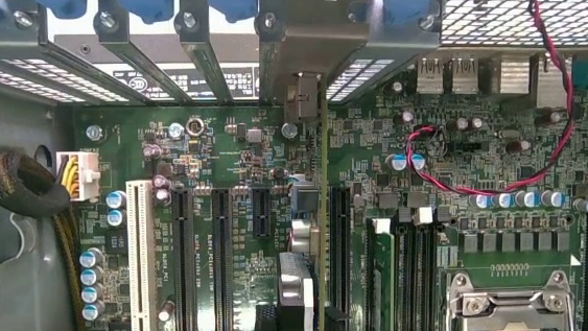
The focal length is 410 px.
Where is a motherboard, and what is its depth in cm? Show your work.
Position in the image: (471, 278)
Endpoints: (78, 208), (586, 247)
Span in the image = √((586 - 78)² + (247 - 208)²) = 509 px
True span ≈ 27.5 cm
Depth = focal length · true span / span in the image = 410 · 27.5 / 509 = 22.2 cm
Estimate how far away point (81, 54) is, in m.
0.12
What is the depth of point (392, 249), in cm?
20.1
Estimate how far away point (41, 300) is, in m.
0.19
